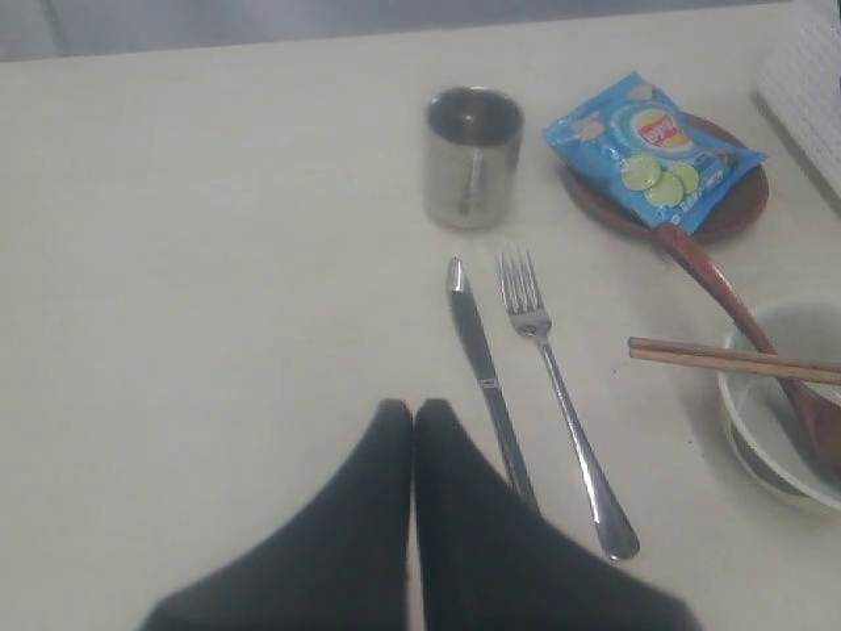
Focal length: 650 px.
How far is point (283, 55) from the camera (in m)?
0.618
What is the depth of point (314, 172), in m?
0.514
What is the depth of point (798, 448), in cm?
36.3
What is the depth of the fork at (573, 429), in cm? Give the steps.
True size ≈ 21.0 cm
Opposite edges: (506, 252), (623, 558)
Size in the image = sqrt((623 - 506)^2 + (558 - 252)^2) = 328 px
Distance = focal length * true size / size in the image = 650 * 21.0 / 328 = 41.6 cm
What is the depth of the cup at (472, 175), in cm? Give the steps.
True size ≈ 9.7 cm
Opposite edges: (471, 228), (475, 87)
Size in the image = sqrt((475 - 471)^2 + (228 - 87)^2) = 141 px
Distance = focal length * true size / size in the image = 650 * 9.7 / 141 = 44.7 cm
